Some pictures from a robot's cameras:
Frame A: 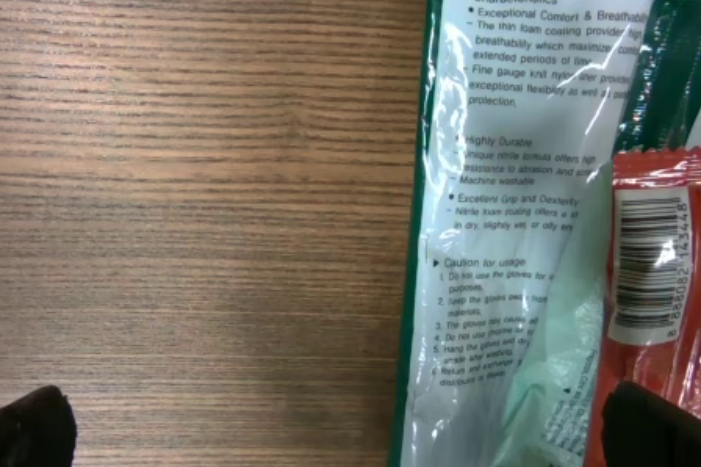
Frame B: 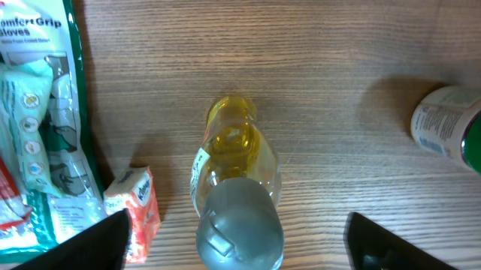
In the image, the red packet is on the left.
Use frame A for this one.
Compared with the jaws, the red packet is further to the right in the image.
